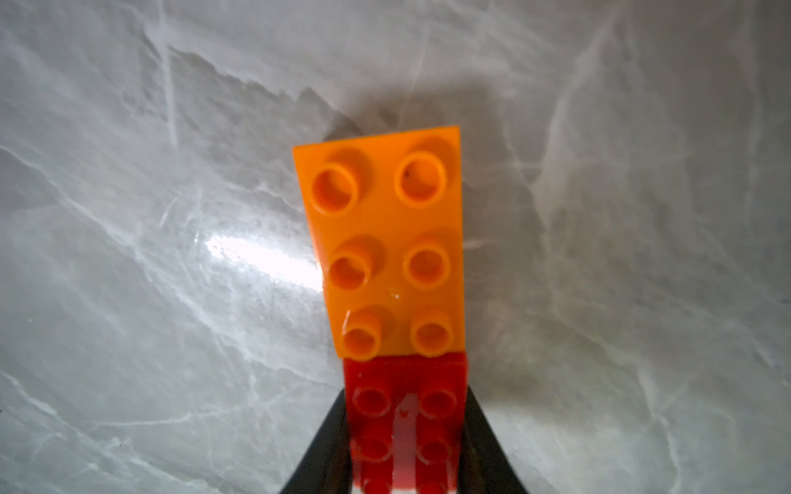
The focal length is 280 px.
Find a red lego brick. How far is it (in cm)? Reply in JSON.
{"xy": [405, 393], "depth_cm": 7.0}
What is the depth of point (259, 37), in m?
0.063
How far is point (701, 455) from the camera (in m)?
0.103
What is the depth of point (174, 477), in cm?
12.1
